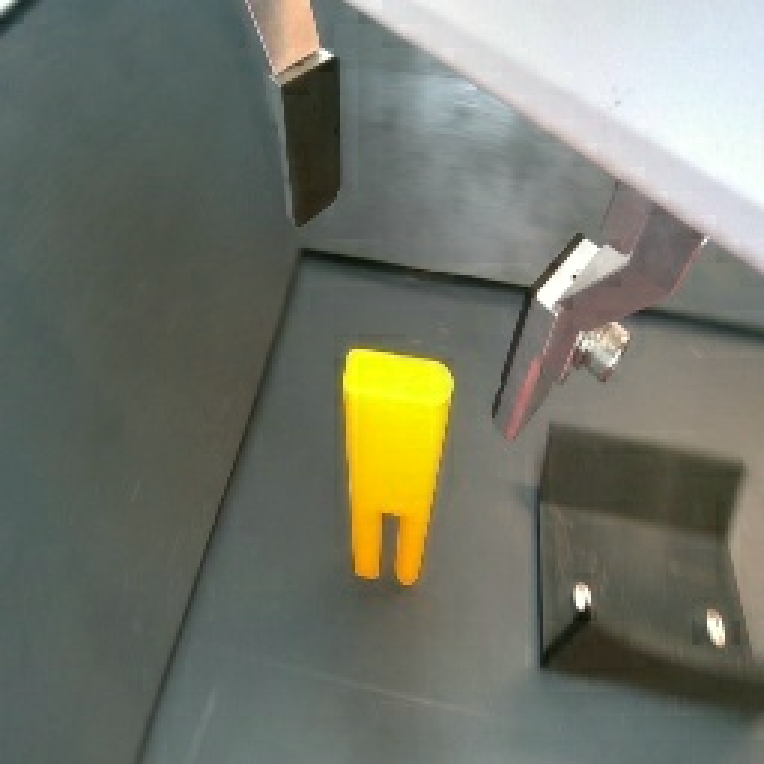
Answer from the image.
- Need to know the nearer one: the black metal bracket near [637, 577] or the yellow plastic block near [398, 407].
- The yellow plastic block
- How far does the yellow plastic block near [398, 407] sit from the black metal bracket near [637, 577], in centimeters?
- Approx. 20.8 centimetres
